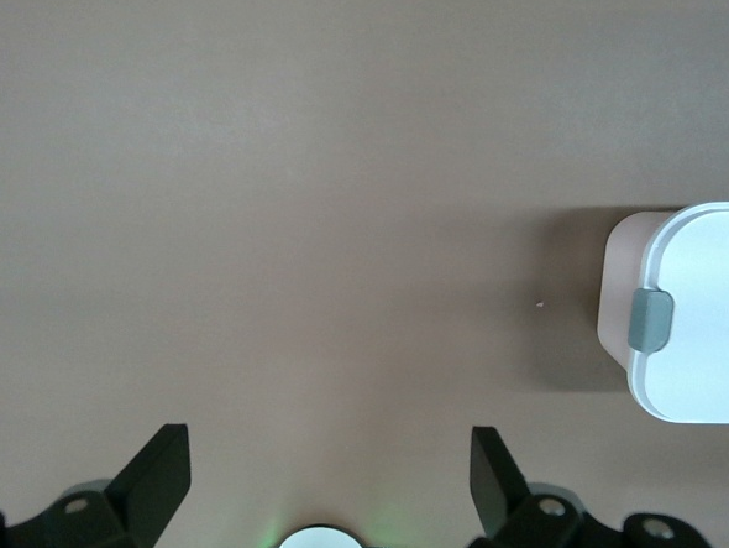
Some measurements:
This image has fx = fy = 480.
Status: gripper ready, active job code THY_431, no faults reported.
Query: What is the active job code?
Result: THY_431
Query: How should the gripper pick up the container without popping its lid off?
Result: Grip it by the sides of its body rather than by the lid or the clip.
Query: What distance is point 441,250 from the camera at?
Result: I'd say 0.632 m.
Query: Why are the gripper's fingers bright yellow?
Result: They aren't yellow; they're black.
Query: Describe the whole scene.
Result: The view looks down on a plain, light greyish-beige surface that is mostly empty. A pale container with a closed lid and a grey clip sits at the right edge, partly out of frame. Two black gripper fingers reach in from the bottom, with a round white object partly visible between them.
